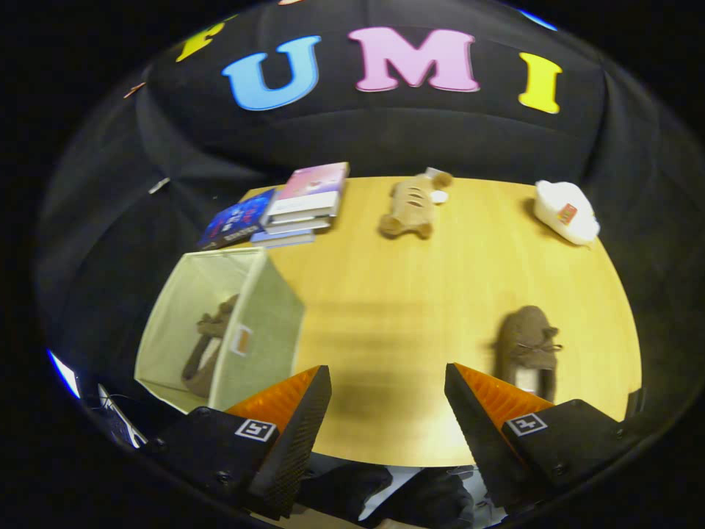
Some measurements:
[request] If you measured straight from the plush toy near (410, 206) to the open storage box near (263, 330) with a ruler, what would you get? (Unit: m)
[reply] Approx. 0.39 m.
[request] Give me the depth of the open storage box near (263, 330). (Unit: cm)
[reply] Approx. 31 cm.
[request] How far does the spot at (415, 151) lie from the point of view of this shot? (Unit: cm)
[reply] Approx. 68 cm.
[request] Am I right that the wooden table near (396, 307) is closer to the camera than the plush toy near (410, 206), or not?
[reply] Yes.
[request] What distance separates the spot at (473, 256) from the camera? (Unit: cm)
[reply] Approx. 44 cm.
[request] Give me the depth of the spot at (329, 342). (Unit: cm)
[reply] Approx. 39 cm.
